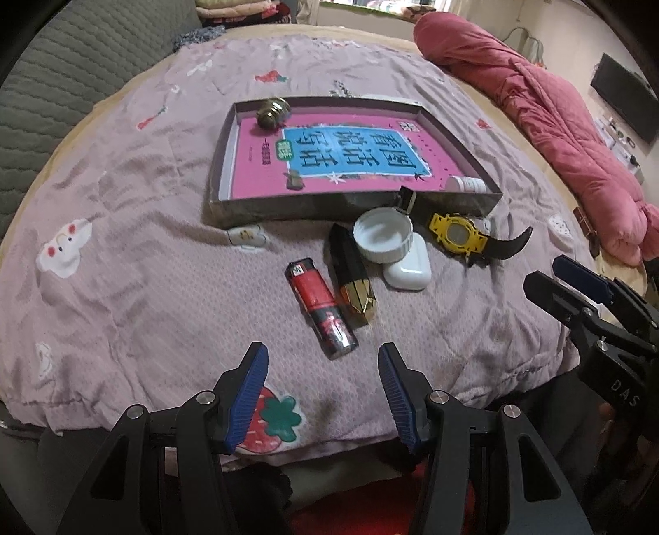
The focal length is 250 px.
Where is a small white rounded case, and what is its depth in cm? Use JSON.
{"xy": [410, 268], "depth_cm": 20.5}
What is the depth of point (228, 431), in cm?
6.4
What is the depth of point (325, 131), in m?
0.295
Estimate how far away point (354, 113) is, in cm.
33.2
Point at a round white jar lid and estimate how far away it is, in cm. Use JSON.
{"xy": [383, 239], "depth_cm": 20.7}
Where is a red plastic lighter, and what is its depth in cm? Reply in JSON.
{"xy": [321, 307], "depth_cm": 18.3}
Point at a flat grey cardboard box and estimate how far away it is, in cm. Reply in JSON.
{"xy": [313, 208], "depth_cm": 20.6}
